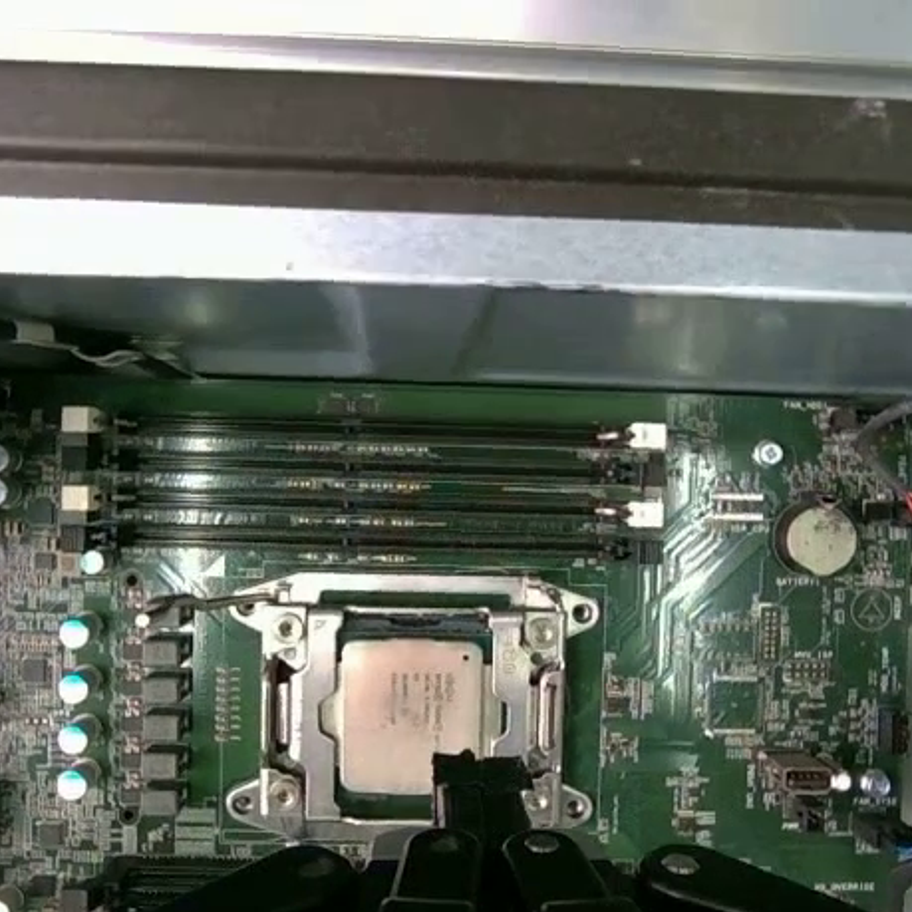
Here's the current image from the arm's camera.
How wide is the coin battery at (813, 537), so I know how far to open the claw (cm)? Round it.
2 centimeters
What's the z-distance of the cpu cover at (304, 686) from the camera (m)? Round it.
0.21 meters
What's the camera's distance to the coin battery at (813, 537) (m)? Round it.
0.22 meters
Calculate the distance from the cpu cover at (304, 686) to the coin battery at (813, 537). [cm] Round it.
15 centimeters
